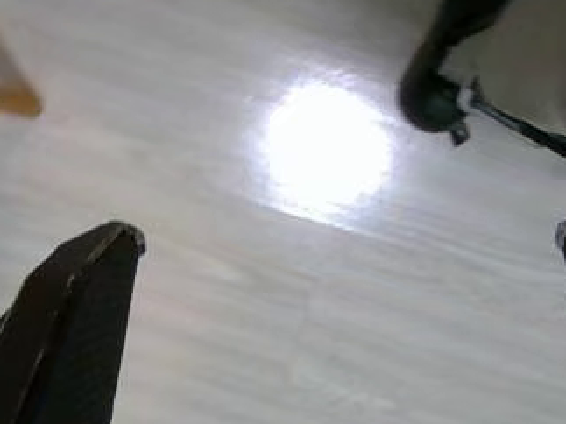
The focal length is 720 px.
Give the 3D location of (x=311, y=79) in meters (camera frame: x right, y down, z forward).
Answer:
(0.024, -0.111, 0.596)

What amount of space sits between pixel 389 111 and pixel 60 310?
1.753ft

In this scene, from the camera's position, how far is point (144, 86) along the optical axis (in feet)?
1.997

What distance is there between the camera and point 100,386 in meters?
0.090

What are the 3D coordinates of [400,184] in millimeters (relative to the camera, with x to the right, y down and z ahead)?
(102, -24, 617)

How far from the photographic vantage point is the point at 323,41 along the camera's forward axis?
1.901 ft

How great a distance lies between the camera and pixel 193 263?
0.668m

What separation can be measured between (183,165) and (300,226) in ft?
0.385

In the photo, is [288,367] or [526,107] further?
[288,367]

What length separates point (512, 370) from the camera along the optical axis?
2.191ft

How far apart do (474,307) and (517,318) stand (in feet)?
0.134

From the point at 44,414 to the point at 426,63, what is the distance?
0.533m

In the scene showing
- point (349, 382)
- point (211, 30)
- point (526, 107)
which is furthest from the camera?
point (349, 382)

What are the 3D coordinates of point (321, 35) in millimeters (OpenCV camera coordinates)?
(32, -144, 578)

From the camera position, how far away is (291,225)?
643 mm

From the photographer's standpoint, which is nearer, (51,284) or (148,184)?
(51,284)

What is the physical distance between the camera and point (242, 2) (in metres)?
0.576

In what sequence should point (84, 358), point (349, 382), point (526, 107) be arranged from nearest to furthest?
point (84, 358)
point (526, 107)
point (349, 382)

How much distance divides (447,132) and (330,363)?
24.9cm

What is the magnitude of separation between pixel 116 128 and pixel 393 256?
0.269 m

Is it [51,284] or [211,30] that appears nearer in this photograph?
[51,284]

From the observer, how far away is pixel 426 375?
682 millimetres

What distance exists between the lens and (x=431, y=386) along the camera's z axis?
0.685 m
